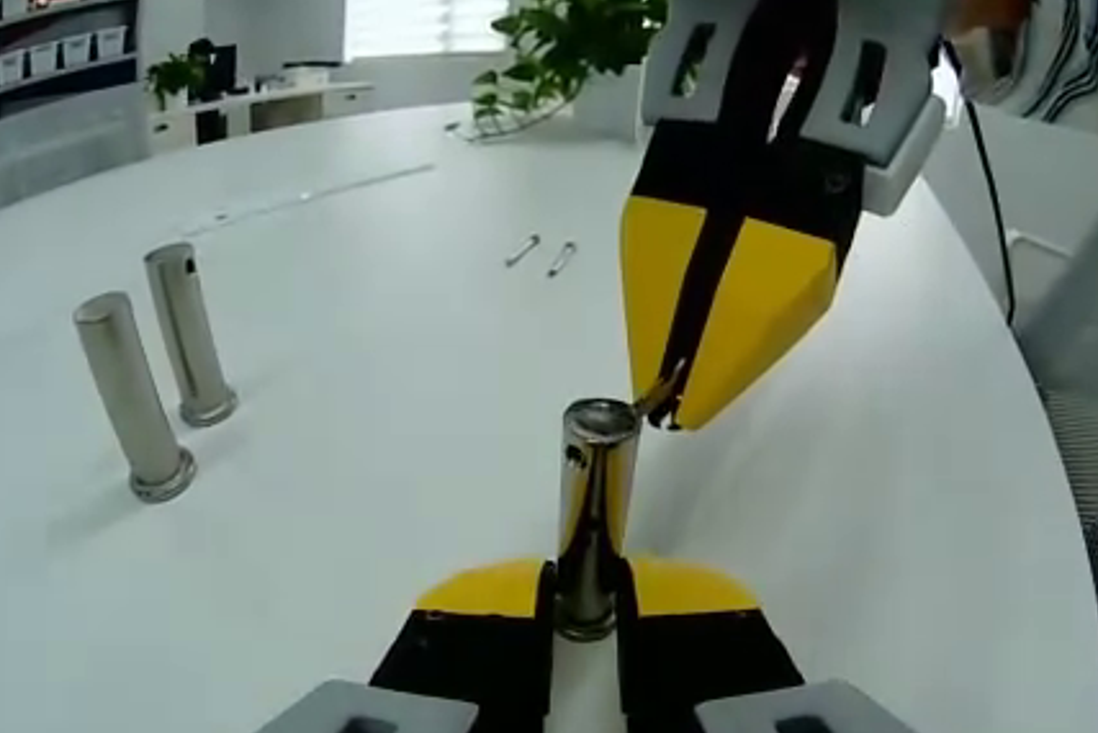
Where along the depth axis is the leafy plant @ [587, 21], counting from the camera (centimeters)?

76.4

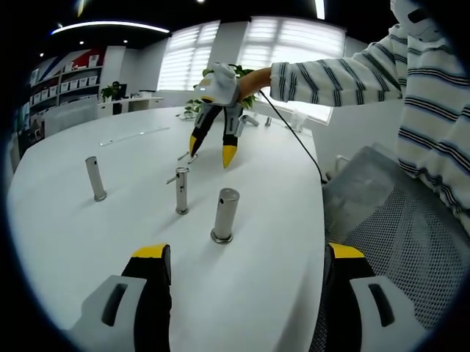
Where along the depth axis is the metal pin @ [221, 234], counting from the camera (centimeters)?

16.4

